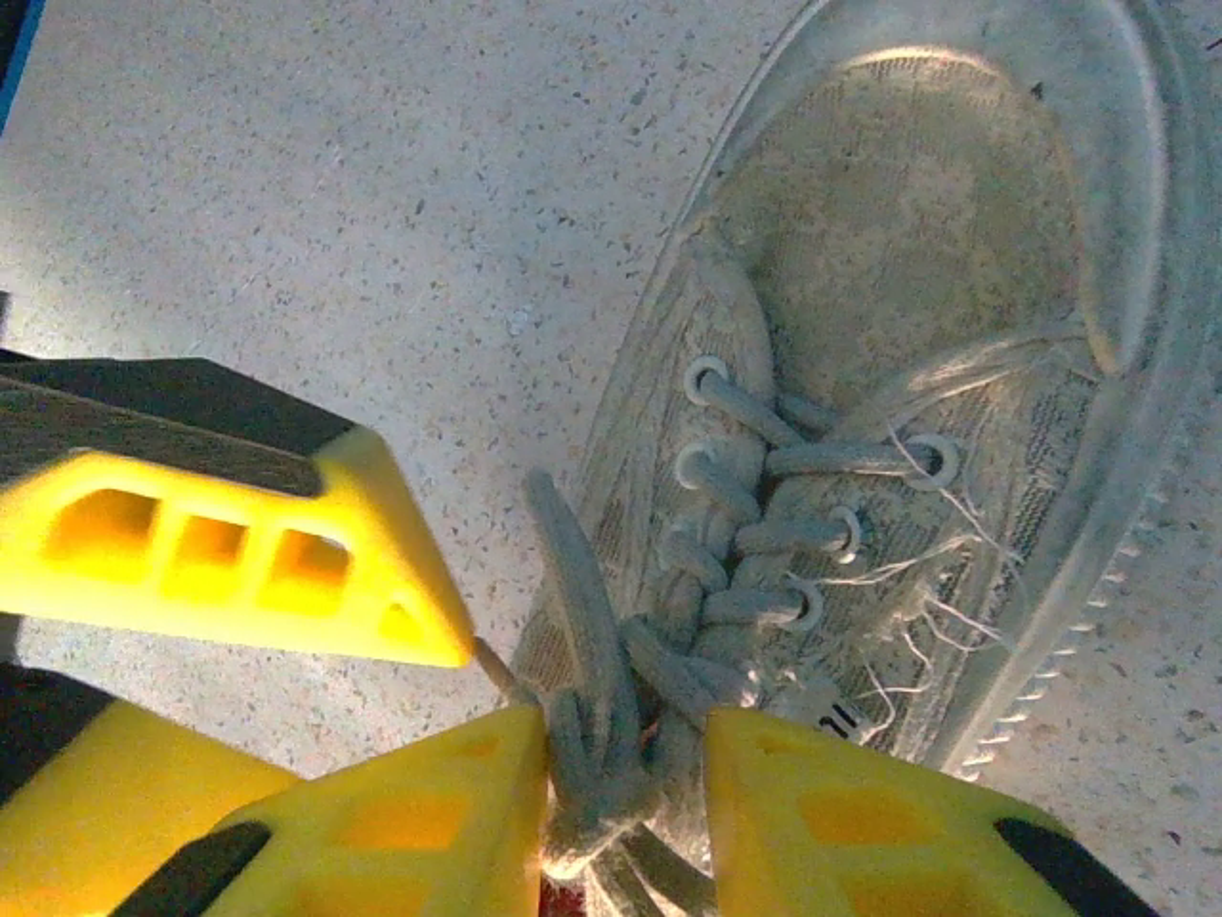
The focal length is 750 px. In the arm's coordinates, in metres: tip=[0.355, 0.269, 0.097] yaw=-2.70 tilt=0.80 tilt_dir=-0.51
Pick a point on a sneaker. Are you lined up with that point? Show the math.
Sneaker: pixel (884, 425)
Where the gripper would land if it went straight down: (629, 742)
Gap right in the image: about 0.028 m
Gap up in the image: about 0.044 m
Image right, in the arm's axes = (cos(yaw), sin(yaw)) = (cos(-2.70), sin(-2.70)) = (-0.904, -0.427)
Image up, in the arm's axes = (-sin(yaw), cos(yaw)) = (0.427, -0.904)
Move = gap right * image right + gap up * image up = 0.028 * (-0.904, -0.427) + 0.044 * (0.427, -0.904) = (-0.007, -0.052) m
Target = tip + move = (0.355, 0.269) + (-0.007, -0.052) = (0.348, 0.217) m
Length of the move = sqrt((-0.007)^2 + (-0.052)^2) = 0.052 m
Lined up (within 0.02 m)? 0.052 >= 0.02, so no
